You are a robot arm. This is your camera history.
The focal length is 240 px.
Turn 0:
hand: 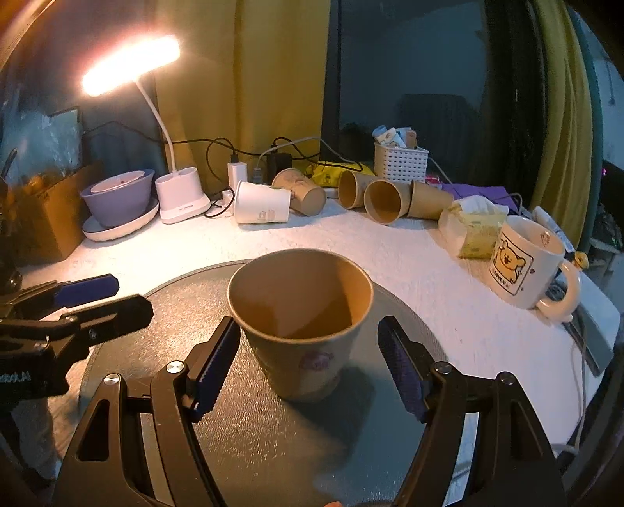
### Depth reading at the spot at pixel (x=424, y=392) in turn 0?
about 2.5 inches

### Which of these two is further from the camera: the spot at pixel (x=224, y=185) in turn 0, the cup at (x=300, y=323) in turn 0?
the spot at pixel (x=224, y=185) in turn 0

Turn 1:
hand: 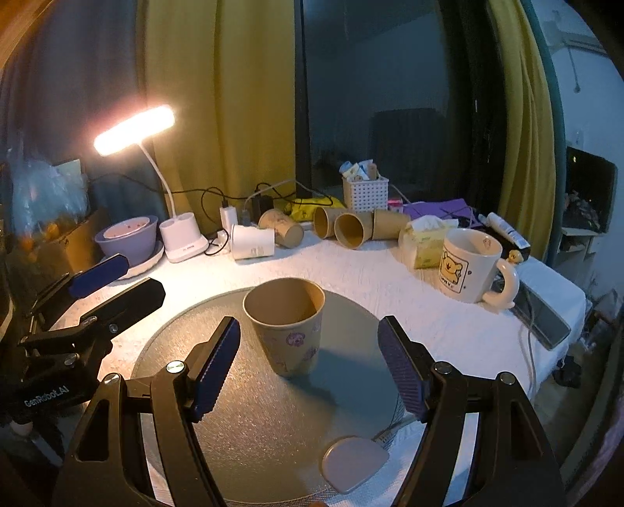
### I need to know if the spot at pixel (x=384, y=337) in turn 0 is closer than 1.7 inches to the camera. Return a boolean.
false

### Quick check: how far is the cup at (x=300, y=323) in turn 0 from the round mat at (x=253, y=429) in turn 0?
about 3.3 inches

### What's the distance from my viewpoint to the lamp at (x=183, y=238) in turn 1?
about 19.9 inches

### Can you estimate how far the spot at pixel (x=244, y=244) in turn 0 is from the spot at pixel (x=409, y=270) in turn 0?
about 8.8 inches

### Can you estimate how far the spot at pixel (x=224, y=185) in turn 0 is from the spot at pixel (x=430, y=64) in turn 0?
about 30.3 inches

